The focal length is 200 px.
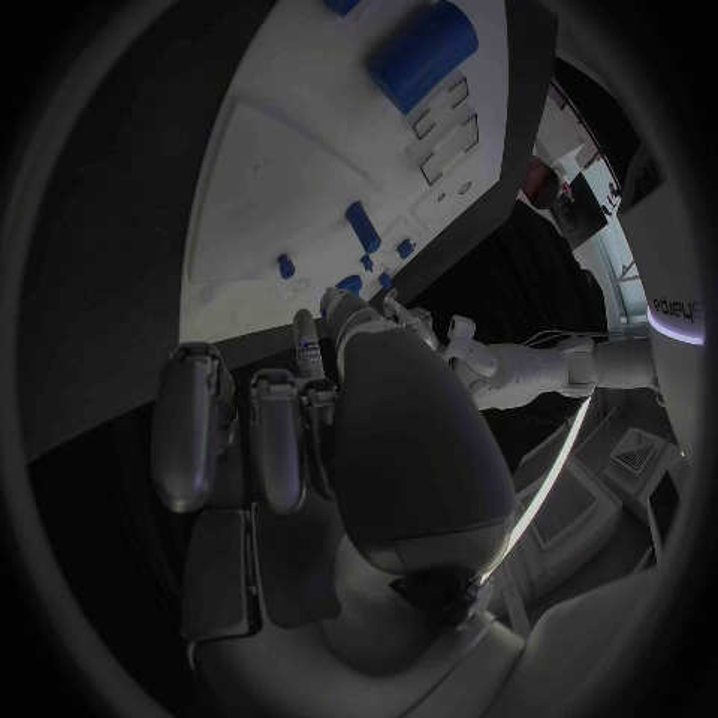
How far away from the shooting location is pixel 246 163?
7.7 cm

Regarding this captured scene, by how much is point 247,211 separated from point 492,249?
1.344 m

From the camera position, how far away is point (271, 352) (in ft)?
1.230

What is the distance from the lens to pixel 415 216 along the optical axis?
243 mm

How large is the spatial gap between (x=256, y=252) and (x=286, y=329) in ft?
0.690

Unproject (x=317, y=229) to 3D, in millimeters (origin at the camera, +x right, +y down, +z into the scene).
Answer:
(-30, -87, 156)

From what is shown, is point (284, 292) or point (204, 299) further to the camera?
point (284, 292)

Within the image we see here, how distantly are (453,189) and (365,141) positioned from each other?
176 millimetres

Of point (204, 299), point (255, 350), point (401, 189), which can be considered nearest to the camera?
point (204, 299)

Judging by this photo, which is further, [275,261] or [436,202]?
[436,202]

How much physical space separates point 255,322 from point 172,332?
0.103m

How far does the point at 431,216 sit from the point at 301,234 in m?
0.216

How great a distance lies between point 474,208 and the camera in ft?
1.073

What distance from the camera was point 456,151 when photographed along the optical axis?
139 mm

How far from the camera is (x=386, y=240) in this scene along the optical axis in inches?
10.24

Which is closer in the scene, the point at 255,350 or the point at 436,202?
the point at 436,202

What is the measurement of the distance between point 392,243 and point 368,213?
0.113 metres

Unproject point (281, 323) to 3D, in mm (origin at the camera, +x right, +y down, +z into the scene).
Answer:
(-109, -42, 292)

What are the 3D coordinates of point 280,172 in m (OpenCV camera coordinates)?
(-0.043, -0.087, 0.094)

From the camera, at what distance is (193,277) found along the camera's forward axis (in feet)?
0.355

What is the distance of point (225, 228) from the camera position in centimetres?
9.9

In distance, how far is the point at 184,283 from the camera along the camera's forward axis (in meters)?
0.122

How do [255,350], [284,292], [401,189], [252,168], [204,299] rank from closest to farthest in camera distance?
[252,168]
[204,299]
[401,189]
[284,292]
[255,350]
